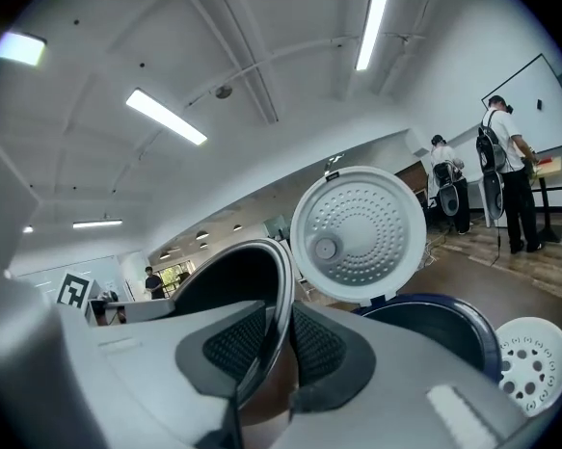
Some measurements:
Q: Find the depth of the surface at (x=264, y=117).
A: About 260.0 centimeters.
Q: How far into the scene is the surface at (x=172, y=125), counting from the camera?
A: About 132.4 centimeters.
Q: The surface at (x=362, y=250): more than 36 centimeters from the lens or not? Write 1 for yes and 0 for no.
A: 0
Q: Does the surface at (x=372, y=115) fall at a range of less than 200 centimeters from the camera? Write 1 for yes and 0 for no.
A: 0
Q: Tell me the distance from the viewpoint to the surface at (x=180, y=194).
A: About 328.2 centimeters.
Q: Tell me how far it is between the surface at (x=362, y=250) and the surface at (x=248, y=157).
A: About 319.7 centimeters.
